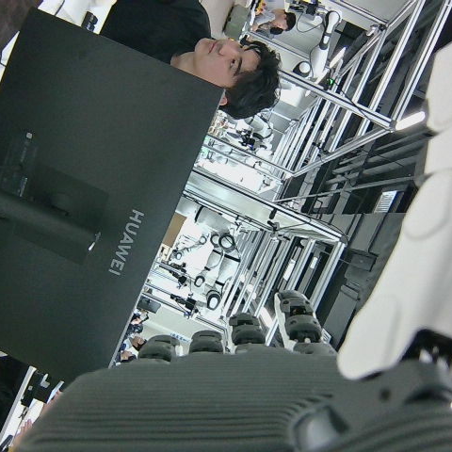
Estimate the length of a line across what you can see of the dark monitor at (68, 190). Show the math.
True span: about 52.2 cm
Edges: (3, 351), (127, 48)
Span in pixels = sqrt((127 - 3)^2 + (351 - 48)^2) = 327 px
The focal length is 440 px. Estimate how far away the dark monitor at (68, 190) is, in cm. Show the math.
Distance = focal length * true span / span in pixels = 440 * 52.2 / 327 = 70.2 cm
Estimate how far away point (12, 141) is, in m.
0.663
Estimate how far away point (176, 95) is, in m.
0.633
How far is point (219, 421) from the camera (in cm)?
8.6
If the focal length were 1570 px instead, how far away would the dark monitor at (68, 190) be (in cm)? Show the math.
Distance = focal length * true span / span in pixels = 1570 * 52.2 / 327 = 250.6 cm
